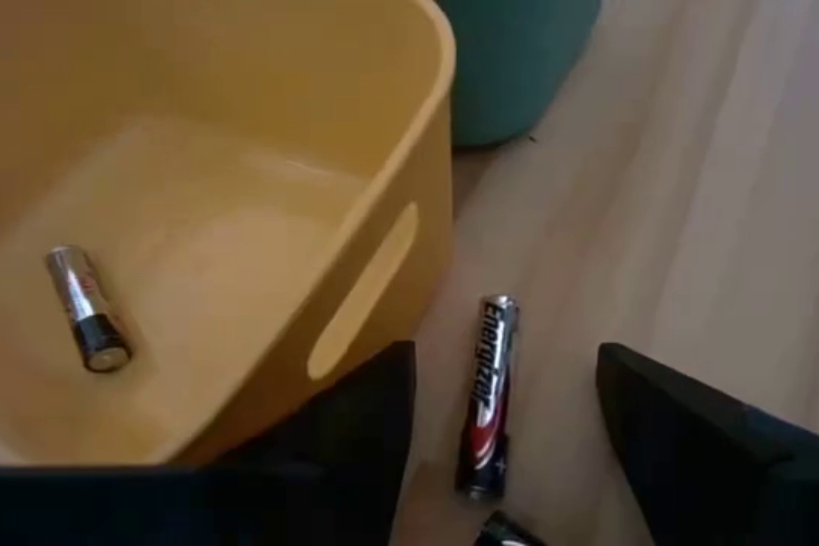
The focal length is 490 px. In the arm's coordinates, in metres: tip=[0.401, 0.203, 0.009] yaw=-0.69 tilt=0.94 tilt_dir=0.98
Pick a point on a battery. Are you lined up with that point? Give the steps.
Battery: at (103, 348)
Going straight down, the gripper lands at: (505, 363)
Offset right in the image ~ -0.101 m
Offset up in the image ~ 0.009 m
Image right, in the arm's axes = (cos(yaw), sin(yaw)) = (cos(-0.69), sin(-0.69)) = (0.771, -0.637)
Image up, in the arm's axes = (-sin(yaw), cos(yaw)) = (0.637, 0.771)
Move = offset right * image right + offset up * image up = -0.101 * (0.771, -0.637) + 0.009 * (0.637, 0.771) = (-0.072, 0.071) m
New position = tip + move = (0.401, 0.203) + (-0.072, 0.071) = (0.329, 0.274) m
Distance to move = sqrt((-0.072)**2 + 0.071**2) = 0.101 m
Lined up (within 0.02 m)? 0.101 >= 0.02, so no
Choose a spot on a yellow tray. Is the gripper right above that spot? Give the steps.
Yellow tray: at (211, 138)
Going straight down, the gripper lands at: (505, 363)
Offset right in the image ~ -0.092 m
Offset up in the image ~ 0.083 m
Image right, in the arm's axes = (cos(yaw), sin(yaw)) = (cos(-0.69), sin(-0.69)) = (0.771, -0.637)
Image up, in the arm's axes = (-sin(yaw), cos(yaw)) = (0.637, 0.771)
Move = offset right * image right + offset up * image up = -0.092 * (0.771, -0.637) + 0.083 * (0.637, 0.771) = (-0.018, 0.123) m
New position = tip + move = (0.401, 0.203) + (-0.018, 0.123) = (0.383, 0.326) m
Distance to move = sqrt((-0.018)**2 + 0.123**2) = 0.124 m
Lined up (within 0.02 m)? 0.124 >= 0.02, so no
